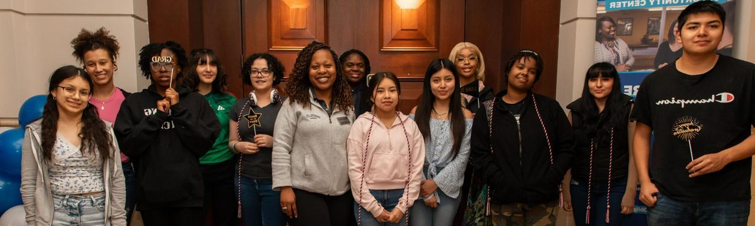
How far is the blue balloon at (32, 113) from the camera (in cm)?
266.6
